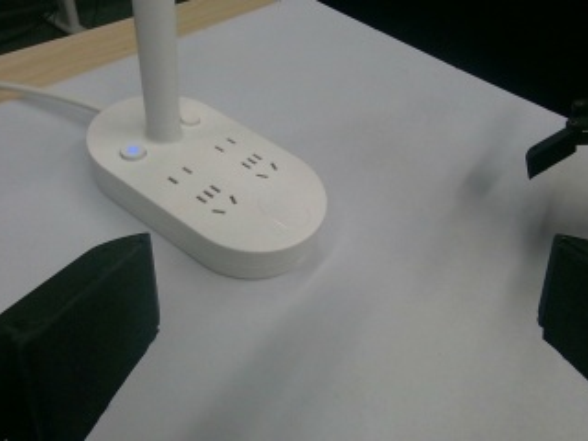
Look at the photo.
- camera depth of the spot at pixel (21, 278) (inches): 9.1
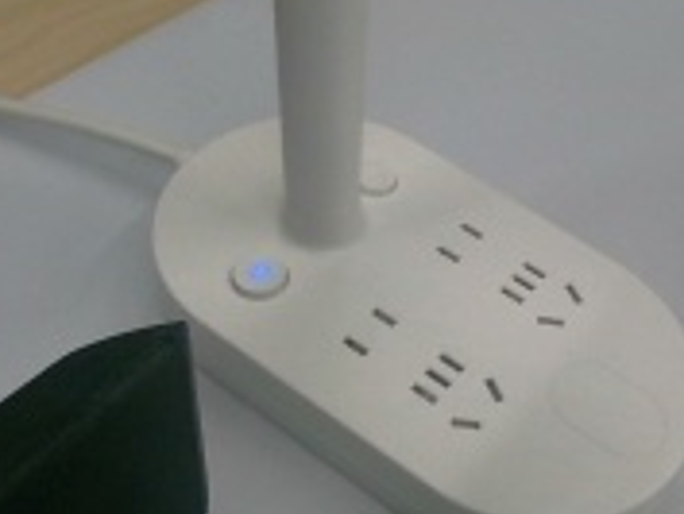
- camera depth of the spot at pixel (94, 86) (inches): 13.8
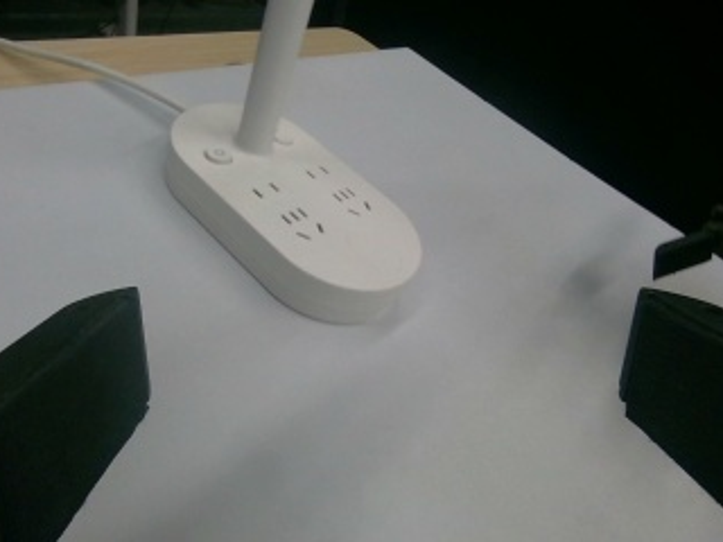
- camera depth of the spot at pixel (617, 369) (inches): 13.2
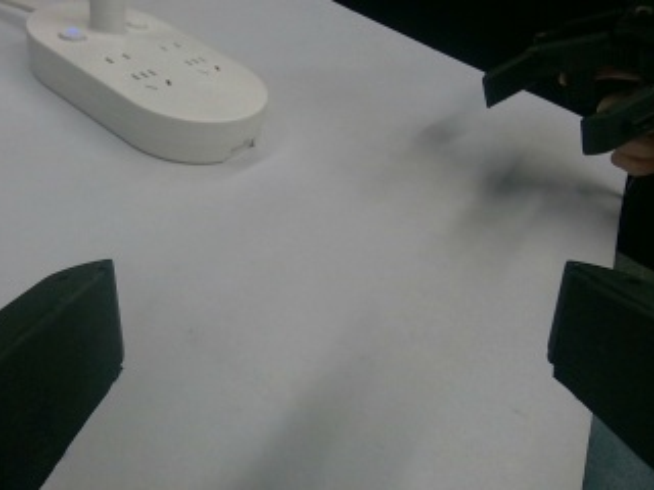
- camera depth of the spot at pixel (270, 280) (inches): 8.7
